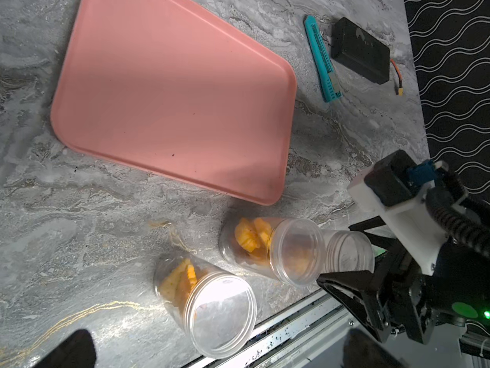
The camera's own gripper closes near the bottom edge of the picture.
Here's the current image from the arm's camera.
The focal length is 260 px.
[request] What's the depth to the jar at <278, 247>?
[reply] 26.3cm
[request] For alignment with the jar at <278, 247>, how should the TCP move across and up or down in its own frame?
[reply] 5.9cm to the right / 7.0cm down
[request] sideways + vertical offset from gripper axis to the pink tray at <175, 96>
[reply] 5.5cm to the left / 4.9cm up
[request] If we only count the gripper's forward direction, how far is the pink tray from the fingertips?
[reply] 28.4cm
